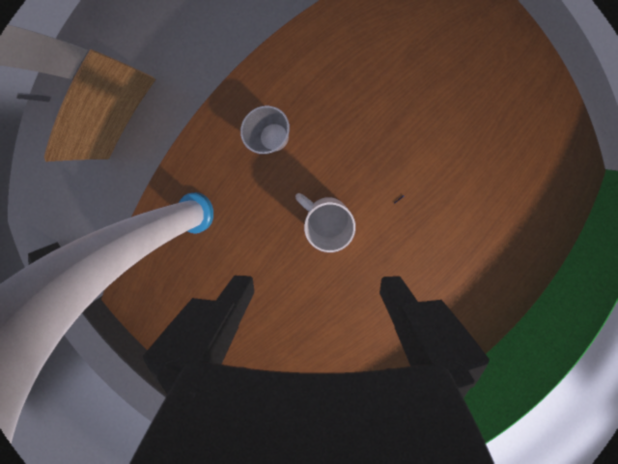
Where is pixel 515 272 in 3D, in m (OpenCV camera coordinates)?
(0.599, 0.116, 0.462)

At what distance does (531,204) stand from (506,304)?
12.21 inches

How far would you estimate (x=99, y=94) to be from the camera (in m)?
0.750

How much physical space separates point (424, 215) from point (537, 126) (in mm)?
485

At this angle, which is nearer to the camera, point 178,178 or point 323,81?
point 323,81

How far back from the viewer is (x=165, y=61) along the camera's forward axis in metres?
1.039

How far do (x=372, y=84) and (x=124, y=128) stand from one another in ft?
5.669

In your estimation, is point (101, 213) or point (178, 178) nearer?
point (178, 178)

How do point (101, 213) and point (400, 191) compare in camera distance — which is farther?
point (101, 213)

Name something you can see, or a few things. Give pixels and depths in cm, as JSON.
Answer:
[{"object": "cup", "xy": [265, 130], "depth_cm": 41.9}, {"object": "mug", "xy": [327, 223], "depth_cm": 45.8}]

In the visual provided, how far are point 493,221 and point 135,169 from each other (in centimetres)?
190.5

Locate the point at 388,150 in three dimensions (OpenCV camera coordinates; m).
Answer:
(0.160, -0.164, 0.418)

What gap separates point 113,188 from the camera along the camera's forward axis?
1278mm

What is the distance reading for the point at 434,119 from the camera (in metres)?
0.393

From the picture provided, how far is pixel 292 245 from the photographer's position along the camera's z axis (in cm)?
47.7

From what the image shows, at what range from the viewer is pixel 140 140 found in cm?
118.4

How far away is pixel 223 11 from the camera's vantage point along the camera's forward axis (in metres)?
0.938

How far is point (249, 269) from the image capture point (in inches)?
19.54
